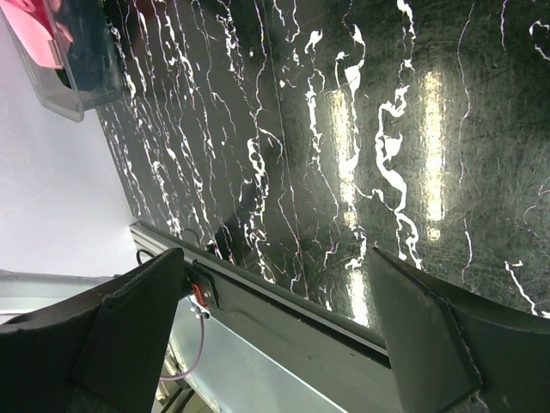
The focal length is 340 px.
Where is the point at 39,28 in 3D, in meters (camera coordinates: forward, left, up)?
(0.519, 0.373, 0.282)

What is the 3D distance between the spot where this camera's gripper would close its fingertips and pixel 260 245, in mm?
309

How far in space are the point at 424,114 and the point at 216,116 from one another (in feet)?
0.851

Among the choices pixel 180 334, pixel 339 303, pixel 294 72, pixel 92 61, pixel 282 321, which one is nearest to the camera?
pixel 294 72

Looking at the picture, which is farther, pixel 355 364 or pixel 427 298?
pixel 355 364

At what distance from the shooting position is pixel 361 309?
0.358 m

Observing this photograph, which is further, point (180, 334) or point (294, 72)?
point (180, 334)

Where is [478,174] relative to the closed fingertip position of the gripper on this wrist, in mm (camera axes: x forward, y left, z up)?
(73, -135, 43)

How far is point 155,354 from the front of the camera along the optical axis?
11.5 cm

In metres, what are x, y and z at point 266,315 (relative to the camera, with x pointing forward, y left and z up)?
(0.515, 0.018, -0.161)

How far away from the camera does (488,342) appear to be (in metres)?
0.064

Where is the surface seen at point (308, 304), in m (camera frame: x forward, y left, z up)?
(0.427, -0.039, -0.119)

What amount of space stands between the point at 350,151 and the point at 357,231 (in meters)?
0.077

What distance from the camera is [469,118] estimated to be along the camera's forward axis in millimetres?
214

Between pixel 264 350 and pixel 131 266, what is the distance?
530 mm

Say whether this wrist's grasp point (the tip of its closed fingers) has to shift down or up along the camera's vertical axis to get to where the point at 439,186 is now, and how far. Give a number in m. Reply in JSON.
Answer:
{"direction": "up", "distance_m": 0.037}

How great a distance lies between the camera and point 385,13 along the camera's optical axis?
227 millimetres

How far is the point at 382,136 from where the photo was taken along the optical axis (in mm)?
263

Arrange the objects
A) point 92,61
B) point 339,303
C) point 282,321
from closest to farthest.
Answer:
1. point 339,303
2. point 282,321
3. point 92,61

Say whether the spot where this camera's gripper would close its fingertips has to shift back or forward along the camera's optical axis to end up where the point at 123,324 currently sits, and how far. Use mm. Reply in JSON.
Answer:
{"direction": "back", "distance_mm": 59}

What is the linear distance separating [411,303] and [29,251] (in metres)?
0.899

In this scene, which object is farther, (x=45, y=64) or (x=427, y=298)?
(x=45, y=64)

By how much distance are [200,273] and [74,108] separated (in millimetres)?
365

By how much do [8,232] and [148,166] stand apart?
0.375 meters

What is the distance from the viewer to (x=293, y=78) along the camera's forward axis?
1.006 feet

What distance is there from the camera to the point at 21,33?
0.547 meters

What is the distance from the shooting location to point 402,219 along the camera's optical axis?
279 mm
